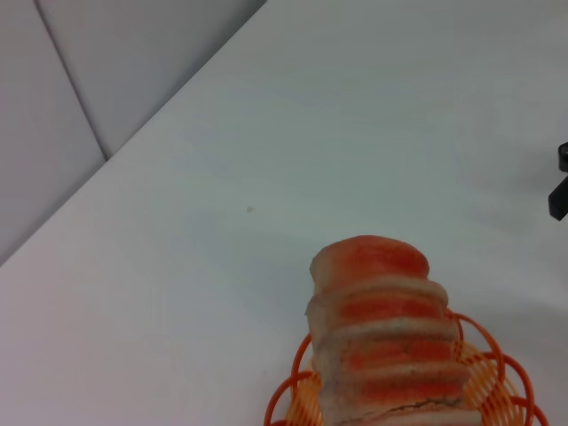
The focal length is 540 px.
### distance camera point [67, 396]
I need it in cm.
Looks like 31.6 centimeters.

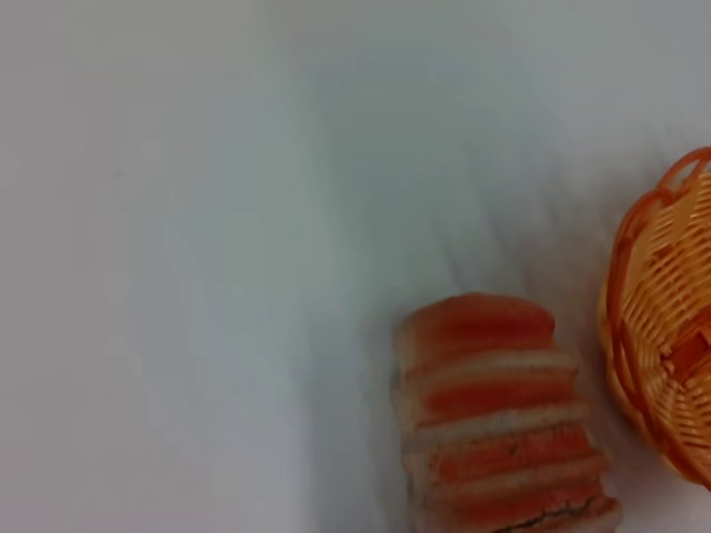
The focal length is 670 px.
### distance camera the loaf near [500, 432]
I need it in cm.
Looks like 18.4 centimeters.

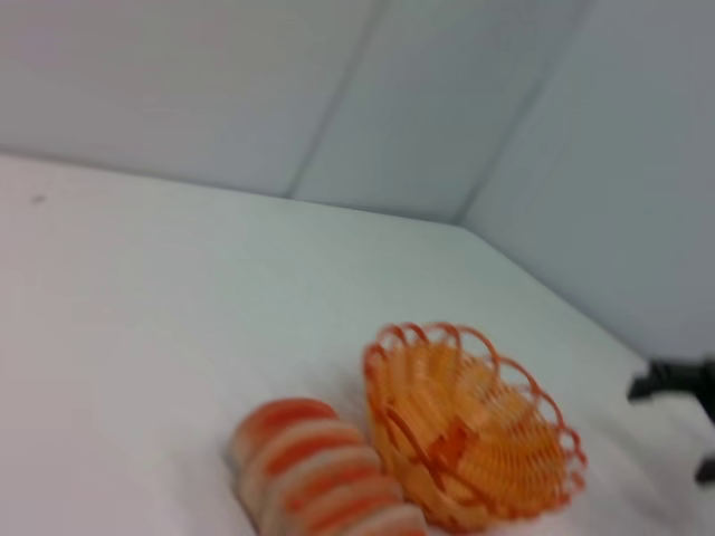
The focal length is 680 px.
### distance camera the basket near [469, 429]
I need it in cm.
Looks like 37.7 centimeters.

